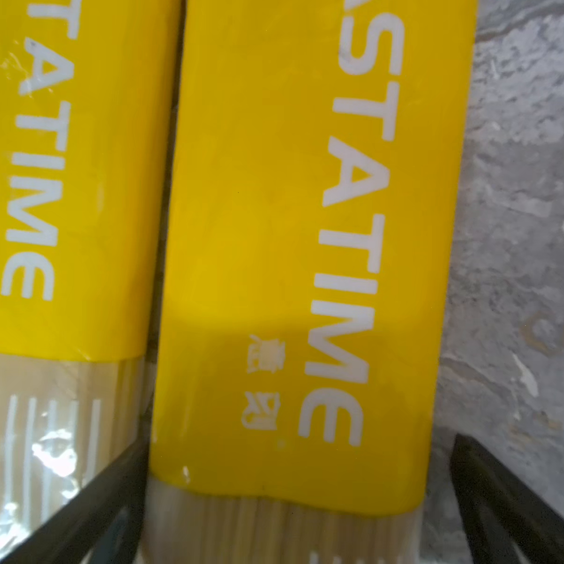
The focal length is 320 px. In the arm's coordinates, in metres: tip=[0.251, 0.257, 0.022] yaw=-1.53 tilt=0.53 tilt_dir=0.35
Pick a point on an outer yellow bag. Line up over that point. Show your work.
Outer yellow bag: at (300, 245)
Going straight down, the gripper lands at: (296, 456)
Error right in the picture: about 0.005 m
Error up in the picture: about 0.057 m
Picture right, in the arm's axes = (cos(yaw), sin(yaw)) = (cos(-1.53), sin(-1.53)) = (0.041, -0.999)
Picture up, in the arm's axes = (-sin(yaw), cos(yaw)) = (0.999, 0.041)
Move = error right * picture right + error up * picture up = 0.005 * (0.041, -0.999) + 0.057 * (0.999, 0.041) = (0.057, -0.003) m
Target = tip + move = (0.251, 0.257) + (0.057, -0.003) = (0.308, 0.254) m
Distance to move = sqrt(0.057^2 + (-0.003)^2) = 0.057 m
Lined up before the move (within 0.02 m)? 0.057 >= 0.02, so no
